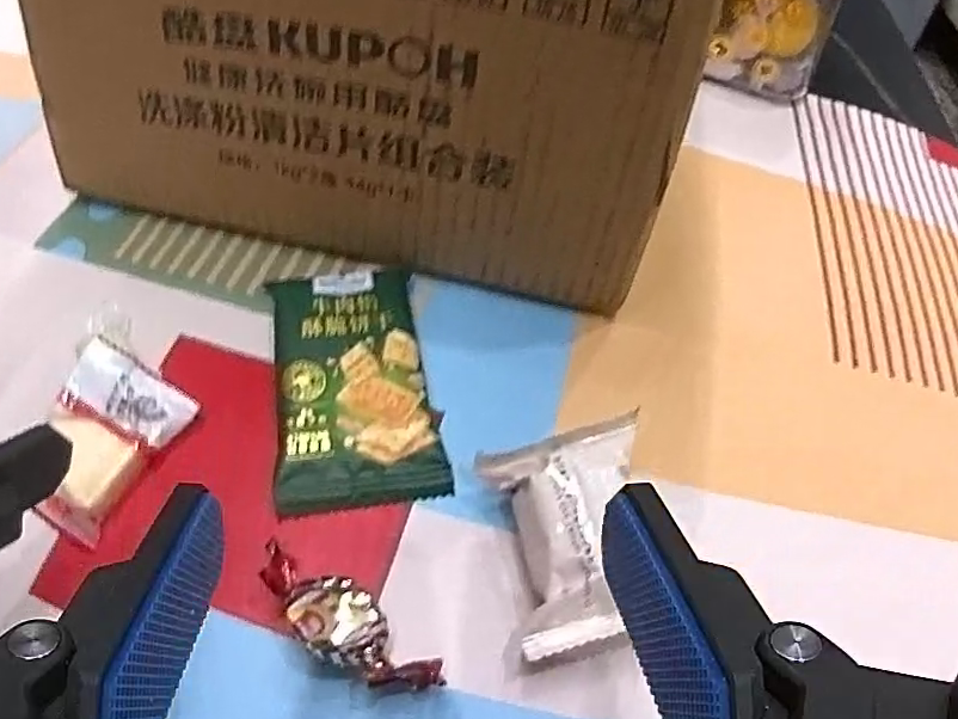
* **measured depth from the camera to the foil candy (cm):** 17.1
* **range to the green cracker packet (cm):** 22.6
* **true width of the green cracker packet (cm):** 4.8
